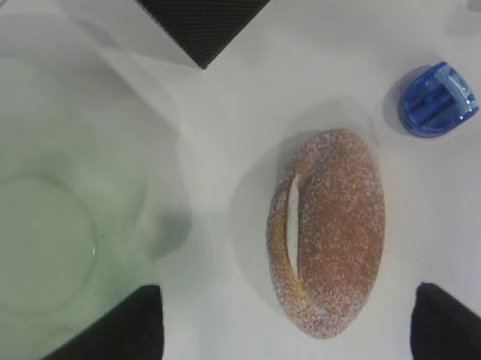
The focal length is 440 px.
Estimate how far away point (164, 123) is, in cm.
28.5
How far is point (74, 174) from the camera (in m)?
0.286
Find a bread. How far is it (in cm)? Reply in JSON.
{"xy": [324, 285], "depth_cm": 21.5}
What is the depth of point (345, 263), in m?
0.211
